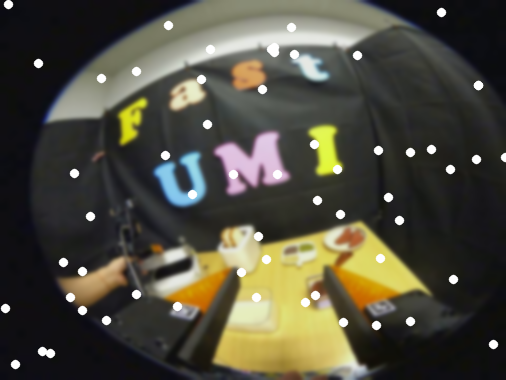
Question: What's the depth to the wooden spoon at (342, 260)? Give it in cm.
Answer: 37.3

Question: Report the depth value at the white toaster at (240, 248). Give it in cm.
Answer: 64.4

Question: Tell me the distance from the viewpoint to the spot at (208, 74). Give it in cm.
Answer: 81.5

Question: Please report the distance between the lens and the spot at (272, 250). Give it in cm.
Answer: 81.0

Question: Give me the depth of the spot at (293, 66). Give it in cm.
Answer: 77.3

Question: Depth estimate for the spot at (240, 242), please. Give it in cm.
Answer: 69.1

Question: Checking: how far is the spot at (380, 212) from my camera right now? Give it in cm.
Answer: 90.4

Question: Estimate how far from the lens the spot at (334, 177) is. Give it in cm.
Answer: 88.3

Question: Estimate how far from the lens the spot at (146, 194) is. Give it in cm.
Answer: 92.8

